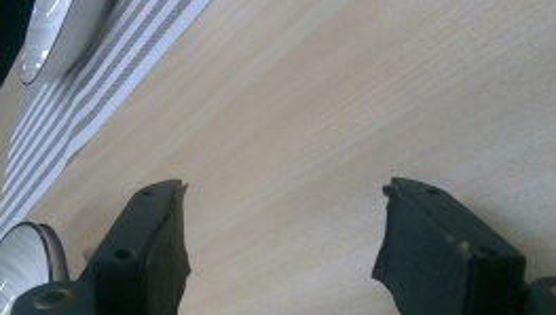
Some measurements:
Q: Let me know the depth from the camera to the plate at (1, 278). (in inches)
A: around 10.8in
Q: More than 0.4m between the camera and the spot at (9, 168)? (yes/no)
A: yes
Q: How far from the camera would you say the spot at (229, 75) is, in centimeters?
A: around 19.9cm
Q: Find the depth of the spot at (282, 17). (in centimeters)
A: around 18.1cm
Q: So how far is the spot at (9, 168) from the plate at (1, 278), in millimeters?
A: around 259mm
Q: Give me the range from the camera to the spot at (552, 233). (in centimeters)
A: around 9.4cm
